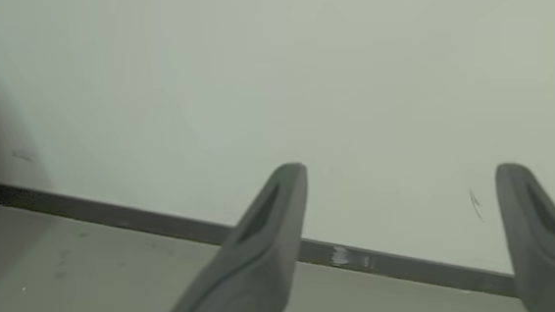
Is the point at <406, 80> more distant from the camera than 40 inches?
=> no
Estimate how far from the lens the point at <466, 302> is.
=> 27.2 inches
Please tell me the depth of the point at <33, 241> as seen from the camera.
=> 32.0 inches
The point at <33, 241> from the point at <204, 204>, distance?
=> 9.5 inches
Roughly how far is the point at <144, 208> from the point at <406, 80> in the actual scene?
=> 19.5 inches
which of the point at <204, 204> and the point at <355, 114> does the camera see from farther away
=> the point at <204, 204>
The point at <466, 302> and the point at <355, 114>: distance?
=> 13.2 inches
